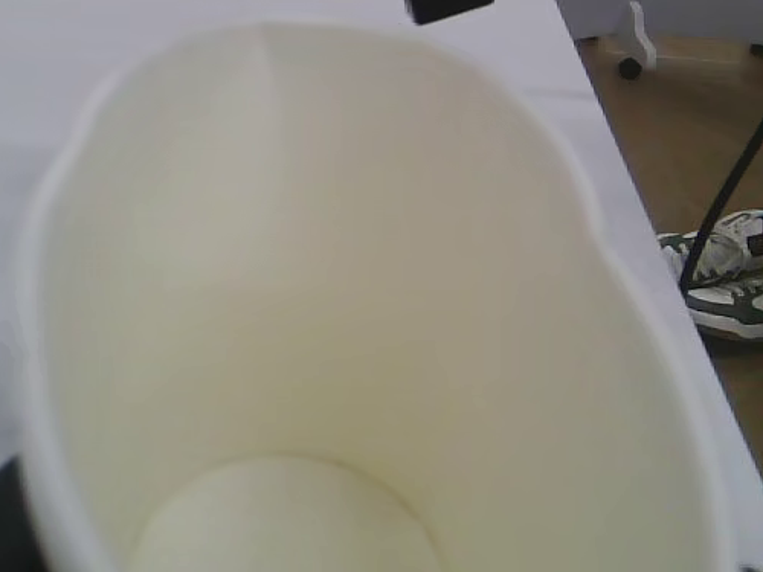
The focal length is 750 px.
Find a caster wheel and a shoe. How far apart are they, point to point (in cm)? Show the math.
Caster wheel: pixel (631, 69), depth: about 167.4 cm
Shoe: pixel (728, 308), depth: about 107.0 cm
Difference across the image: about 49.0 cm
Depth difference = 167.4 - 107.0 = 60.4 cm
Straight-line distance = sqrt(difference across the image^2 + depth difference^2) = sqrt(49.0^2 + 60.4^2) = 77.8 cm
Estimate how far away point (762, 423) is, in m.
1.014
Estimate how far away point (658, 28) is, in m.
1.697
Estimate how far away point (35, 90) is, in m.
0.325
